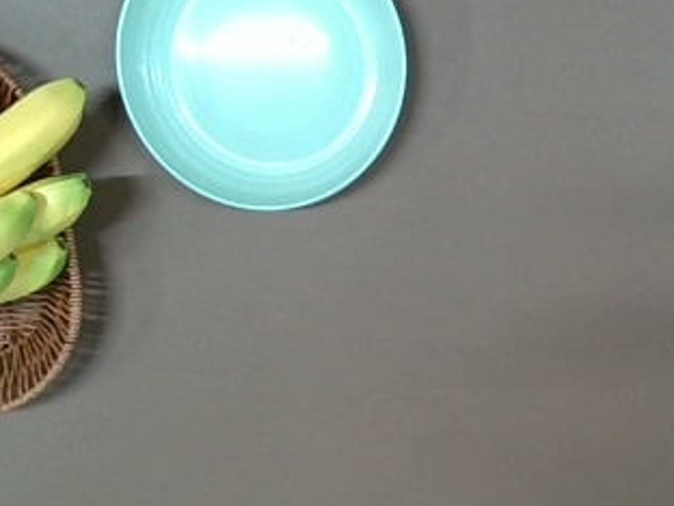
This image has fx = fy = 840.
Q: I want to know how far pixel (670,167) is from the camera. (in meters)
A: About 0.573 meters
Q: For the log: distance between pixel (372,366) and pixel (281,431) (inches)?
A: About 3.6 inches
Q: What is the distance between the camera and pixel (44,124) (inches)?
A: About 22.7 inches
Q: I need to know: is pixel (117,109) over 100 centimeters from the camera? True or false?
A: False
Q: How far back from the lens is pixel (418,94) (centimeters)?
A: About 59.4 centimeters
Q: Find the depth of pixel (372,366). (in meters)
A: About 0.640 meters
